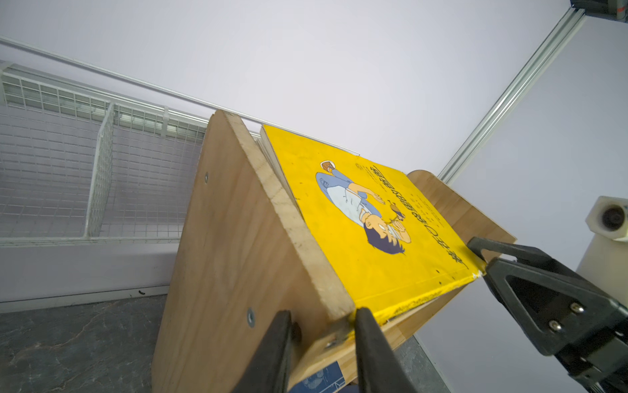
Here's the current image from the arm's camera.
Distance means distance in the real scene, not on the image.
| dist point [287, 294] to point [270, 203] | 4.2 cm |
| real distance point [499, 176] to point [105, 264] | 101.0 cm |
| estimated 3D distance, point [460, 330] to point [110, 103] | 96.4 cm |
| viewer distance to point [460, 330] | 69.6 cm |
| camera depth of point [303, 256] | 9.5 cm |
